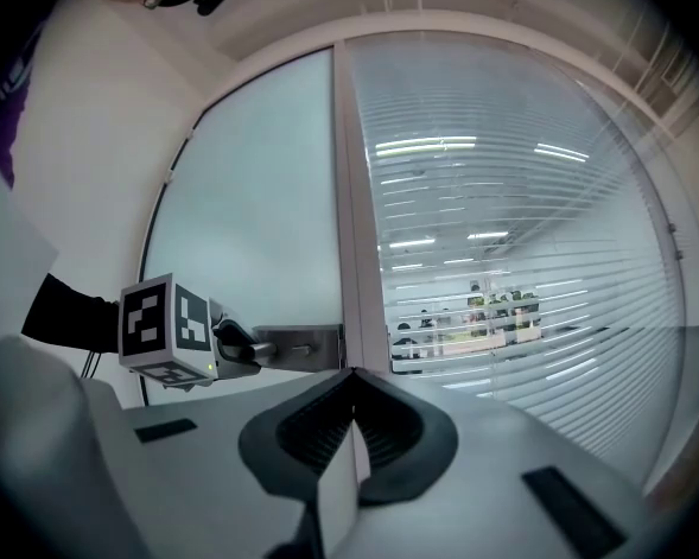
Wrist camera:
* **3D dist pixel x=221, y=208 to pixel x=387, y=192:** 44.0 centimeters
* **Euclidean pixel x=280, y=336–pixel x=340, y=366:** 11.0 centimeters
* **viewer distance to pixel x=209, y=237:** 40.7 centimeters
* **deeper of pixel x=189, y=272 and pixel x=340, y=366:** pixel x=189, y=272
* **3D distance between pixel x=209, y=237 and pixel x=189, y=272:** 12.1 centimeters
